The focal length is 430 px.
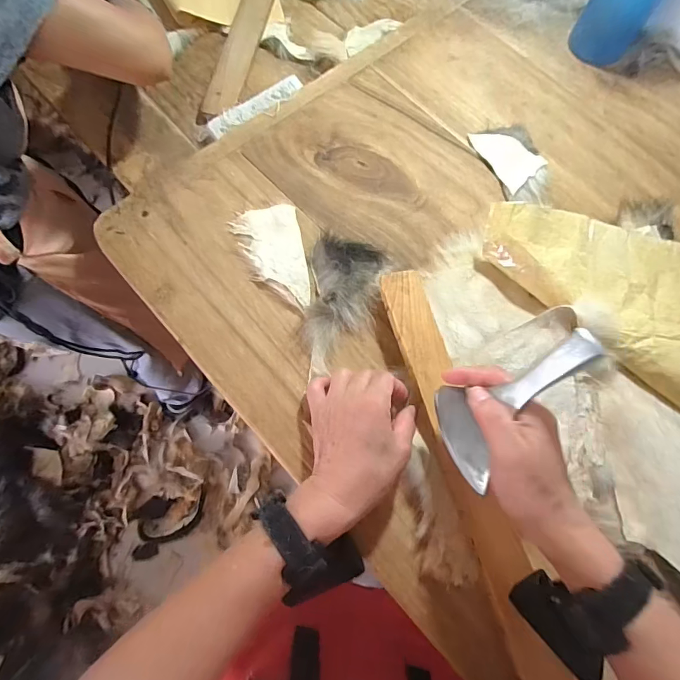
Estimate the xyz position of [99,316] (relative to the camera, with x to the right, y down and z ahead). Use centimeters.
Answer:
(-43.3, -4.2, 78.4)

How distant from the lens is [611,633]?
0.905ft

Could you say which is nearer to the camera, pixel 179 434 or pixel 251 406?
pixel 251 406

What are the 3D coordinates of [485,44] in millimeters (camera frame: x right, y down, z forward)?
(210, -424, 612)

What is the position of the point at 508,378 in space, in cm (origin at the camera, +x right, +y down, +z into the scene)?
(13.2, 3.0, 34.0)

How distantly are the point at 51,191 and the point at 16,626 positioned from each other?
43.98 inches

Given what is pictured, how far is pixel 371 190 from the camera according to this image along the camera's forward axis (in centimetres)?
52.1

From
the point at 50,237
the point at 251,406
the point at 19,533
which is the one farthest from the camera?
the point at 19,533

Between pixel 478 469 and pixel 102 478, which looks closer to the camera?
pixel 478 469

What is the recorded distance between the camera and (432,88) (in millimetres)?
581

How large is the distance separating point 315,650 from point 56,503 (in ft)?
3.541

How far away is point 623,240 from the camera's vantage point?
1.560 feet

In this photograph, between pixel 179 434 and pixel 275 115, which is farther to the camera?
pixel 179 434

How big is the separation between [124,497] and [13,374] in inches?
23.17

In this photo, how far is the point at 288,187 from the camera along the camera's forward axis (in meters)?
0.519

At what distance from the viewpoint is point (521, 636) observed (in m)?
0.349

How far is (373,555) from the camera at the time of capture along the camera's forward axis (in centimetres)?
39.0

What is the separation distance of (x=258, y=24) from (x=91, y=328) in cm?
58.5

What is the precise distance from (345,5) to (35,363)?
1439mm

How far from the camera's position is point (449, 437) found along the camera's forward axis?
36.3cm

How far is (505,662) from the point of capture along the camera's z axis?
0.358 metres

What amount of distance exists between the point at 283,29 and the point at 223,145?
0.872ft

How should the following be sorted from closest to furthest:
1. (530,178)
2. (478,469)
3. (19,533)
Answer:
(478,469)
(530,178)
(19,533)
